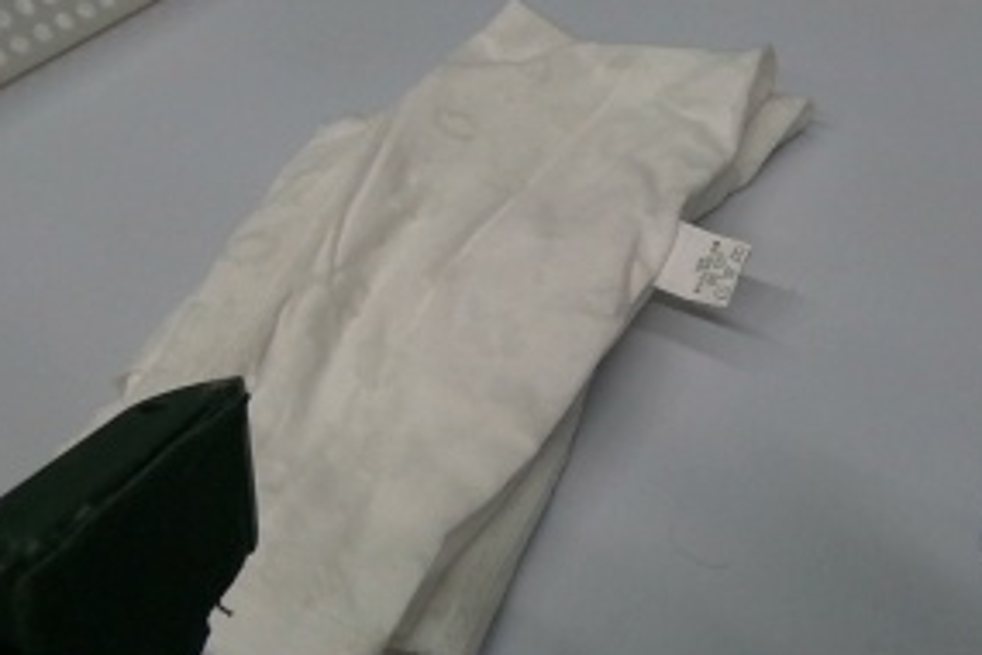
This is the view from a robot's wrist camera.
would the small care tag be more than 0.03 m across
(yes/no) No.
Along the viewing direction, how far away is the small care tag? Approximately 0.210 m.
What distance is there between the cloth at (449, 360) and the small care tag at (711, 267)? Approximately 0.077 m.
